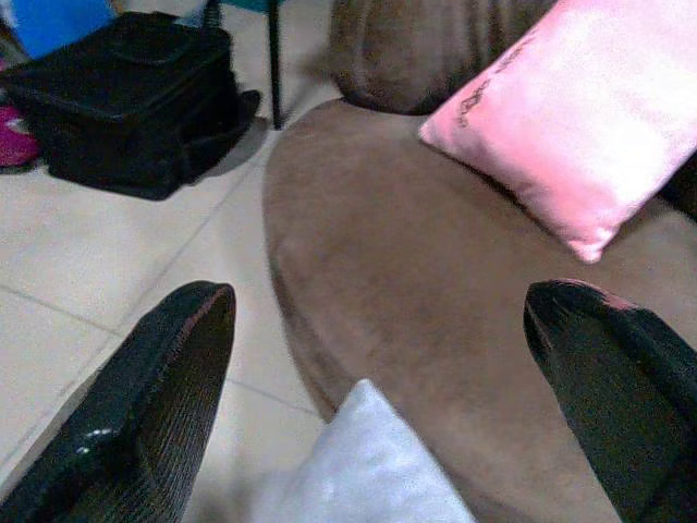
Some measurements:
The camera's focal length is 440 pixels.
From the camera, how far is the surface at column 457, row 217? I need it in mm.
531 millimeters

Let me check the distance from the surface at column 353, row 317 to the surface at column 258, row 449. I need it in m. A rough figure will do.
0.40 meters

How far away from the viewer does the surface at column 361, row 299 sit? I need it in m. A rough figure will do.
0.48 meters

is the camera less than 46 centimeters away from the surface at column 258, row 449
No

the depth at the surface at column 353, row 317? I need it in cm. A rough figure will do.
47 centimeters

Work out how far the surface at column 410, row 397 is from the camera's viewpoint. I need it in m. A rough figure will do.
0.43 meters

